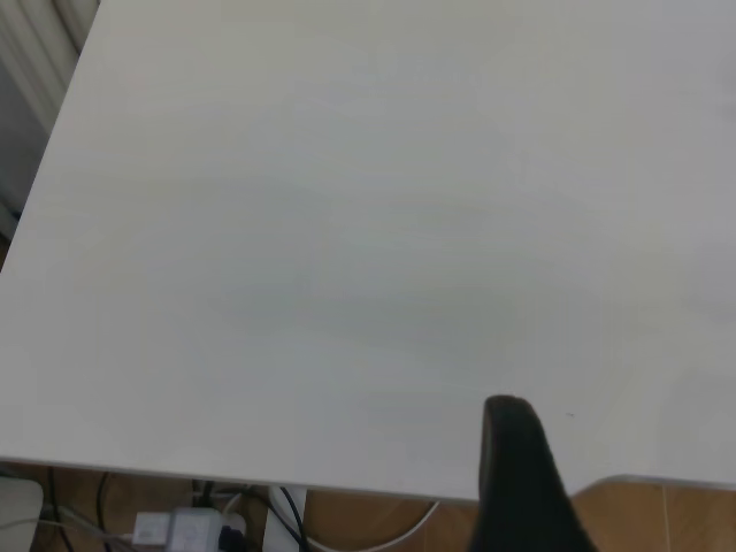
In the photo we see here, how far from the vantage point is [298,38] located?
2.078 feet

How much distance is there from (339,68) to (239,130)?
0.106 meters

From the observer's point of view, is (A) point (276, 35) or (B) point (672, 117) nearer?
(B) point (672, 117)

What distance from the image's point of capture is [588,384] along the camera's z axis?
1.594 feet

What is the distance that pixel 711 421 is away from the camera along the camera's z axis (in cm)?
47.4

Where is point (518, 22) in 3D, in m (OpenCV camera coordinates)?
(0.128, -0.237, 0.641)

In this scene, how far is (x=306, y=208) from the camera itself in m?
0.552

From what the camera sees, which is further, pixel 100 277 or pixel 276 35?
pixel 276 35

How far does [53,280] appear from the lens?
1.721 feet

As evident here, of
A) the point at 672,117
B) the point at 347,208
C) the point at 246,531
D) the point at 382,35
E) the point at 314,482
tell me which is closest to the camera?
the point at 314,482

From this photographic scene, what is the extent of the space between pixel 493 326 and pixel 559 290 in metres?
0.058

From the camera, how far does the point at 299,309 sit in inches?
20.18

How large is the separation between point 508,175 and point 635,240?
10.9 cm

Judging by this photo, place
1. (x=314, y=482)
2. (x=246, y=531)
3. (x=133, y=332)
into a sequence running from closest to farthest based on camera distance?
(x=314, y=482)
(x=133, y=332)
(x=246, y=531)

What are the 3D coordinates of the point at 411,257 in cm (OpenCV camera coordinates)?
(2.7, -2.1, 53.2)

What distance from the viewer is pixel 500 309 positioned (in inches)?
20.15

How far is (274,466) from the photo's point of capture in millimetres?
461

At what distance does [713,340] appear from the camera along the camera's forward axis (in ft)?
1.641

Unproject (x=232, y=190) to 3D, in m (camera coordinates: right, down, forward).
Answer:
(-0.114, -0.075, 0.560)

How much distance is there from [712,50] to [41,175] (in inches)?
22.70

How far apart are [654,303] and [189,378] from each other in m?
0.336

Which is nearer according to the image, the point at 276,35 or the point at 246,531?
the point at 276,35

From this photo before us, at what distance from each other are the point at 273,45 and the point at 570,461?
1.407 feet
